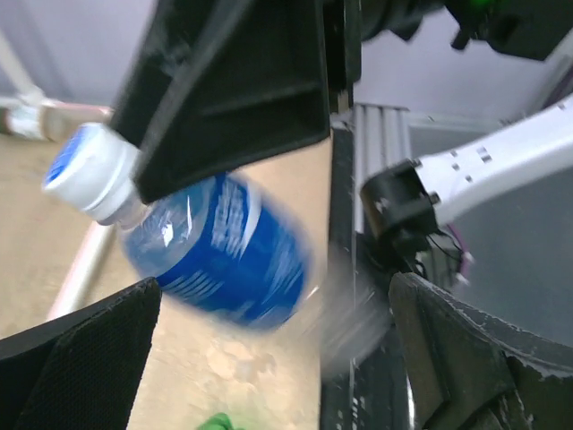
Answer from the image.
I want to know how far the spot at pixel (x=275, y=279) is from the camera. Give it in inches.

6.8 inches

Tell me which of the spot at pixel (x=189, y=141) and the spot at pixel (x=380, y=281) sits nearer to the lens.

The spot at pixel (x=189, y=141)

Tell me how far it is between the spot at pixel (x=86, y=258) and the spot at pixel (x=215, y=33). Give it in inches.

17.3 inches

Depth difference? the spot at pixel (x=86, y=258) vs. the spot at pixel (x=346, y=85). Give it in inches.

12.9 inches

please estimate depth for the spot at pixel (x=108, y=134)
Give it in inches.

5.8 inches

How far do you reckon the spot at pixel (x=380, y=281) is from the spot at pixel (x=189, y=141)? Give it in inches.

14.7 inches

